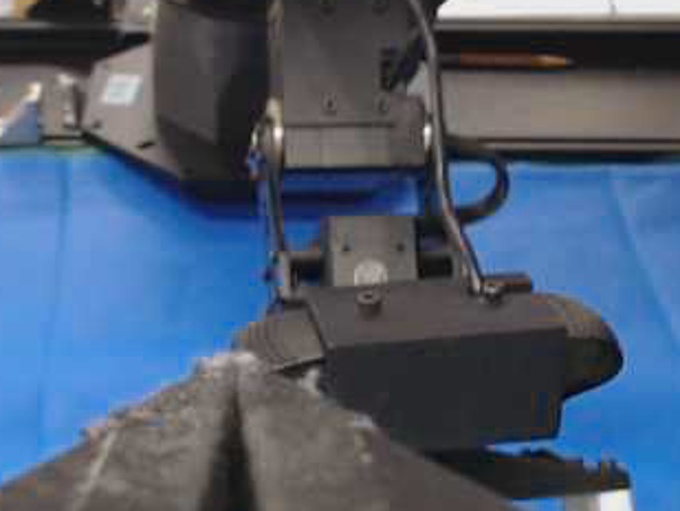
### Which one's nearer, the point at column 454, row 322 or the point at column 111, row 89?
Looks like the point at column 454, row 322.

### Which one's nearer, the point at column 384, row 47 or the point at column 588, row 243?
Looks like the point at column 384, row 47.

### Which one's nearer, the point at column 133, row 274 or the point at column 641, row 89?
Looks like the point at column 133, row 274.

